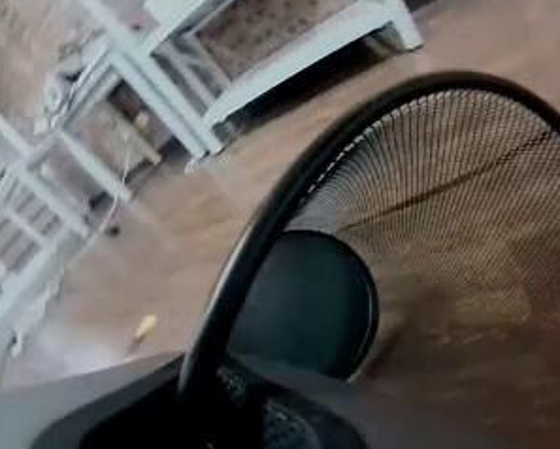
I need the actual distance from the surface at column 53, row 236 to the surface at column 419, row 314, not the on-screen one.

~114.6 in

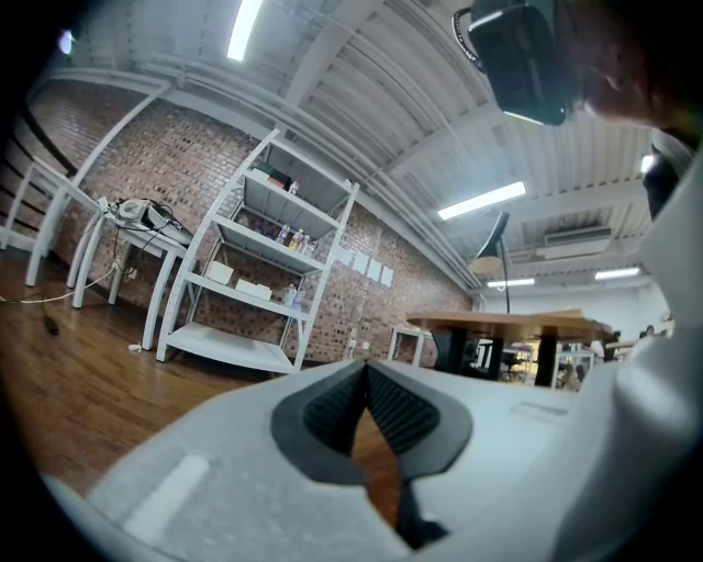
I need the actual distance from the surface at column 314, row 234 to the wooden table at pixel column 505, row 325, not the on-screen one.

~63.8 in

